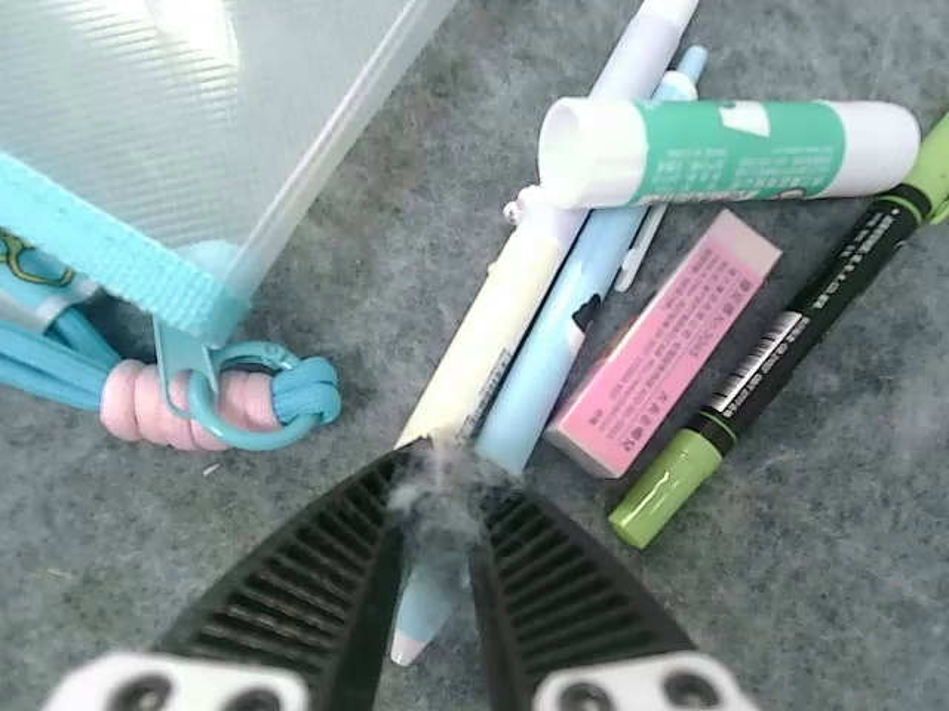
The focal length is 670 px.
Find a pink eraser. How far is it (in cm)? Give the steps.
Location: (663, 344)
Opposite edges: (577, 460), (756, 234)
Size in the image = √((756 - 577)² + (460 - 234)²) = 288 px
Real size ≈ 6.0 cm
Distance = focal length · real size / size in the image = 670 · 6.0 / 288 = 14.0 cm
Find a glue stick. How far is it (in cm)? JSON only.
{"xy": [727, 148], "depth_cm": 12.8}
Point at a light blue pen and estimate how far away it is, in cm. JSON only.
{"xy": [536, 394], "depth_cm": 13.6}
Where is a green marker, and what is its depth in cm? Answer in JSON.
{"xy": [779, 356], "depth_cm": 14.3}
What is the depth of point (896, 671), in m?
0.144
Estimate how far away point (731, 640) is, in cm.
14.1
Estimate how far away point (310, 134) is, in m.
0.144
